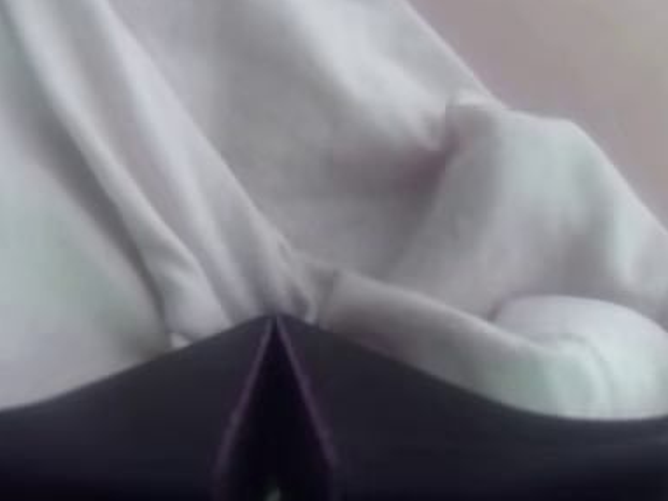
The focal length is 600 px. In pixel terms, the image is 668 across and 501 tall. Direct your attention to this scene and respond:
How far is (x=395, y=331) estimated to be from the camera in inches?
4.05

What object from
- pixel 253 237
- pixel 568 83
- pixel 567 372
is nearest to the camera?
pixel 567 372

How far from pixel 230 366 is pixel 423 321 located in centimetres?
4.0

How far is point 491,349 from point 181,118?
0.073 meters

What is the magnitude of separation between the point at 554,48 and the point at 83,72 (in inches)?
4.40

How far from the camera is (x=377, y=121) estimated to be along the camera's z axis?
0.381 ft

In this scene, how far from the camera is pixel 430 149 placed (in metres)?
0.115

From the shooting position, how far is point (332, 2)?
0.408ft

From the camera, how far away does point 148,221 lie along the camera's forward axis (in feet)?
0.360

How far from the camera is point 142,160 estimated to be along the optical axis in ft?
0.367

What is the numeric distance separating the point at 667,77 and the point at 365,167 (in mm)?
91

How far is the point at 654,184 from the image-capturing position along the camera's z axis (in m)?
0.132

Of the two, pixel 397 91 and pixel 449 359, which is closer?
pixel 449 359

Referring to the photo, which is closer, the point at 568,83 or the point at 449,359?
the point at 449,359

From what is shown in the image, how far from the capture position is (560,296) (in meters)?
0.103

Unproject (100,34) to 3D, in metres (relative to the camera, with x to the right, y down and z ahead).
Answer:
(-0.049, -0.045, 0.114)

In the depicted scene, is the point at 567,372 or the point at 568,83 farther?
the point at 568,83

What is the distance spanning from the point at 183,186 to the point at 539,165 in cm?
6.7

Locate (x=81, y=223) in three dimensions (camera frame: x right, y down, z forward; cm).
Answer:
(-5.0, -0.5, 11.1)

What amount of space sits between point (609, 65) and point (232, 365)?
12.1 centimetres

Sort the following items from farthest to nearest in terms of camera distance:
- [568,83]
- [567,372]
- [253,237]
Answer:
[568,83] → [253,237] → [567,372]

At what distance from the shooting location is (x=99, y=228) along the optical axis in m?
0.112

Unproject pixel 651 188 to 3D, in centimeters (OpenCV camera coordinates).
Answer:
(7.8, -1.3, 13.2)
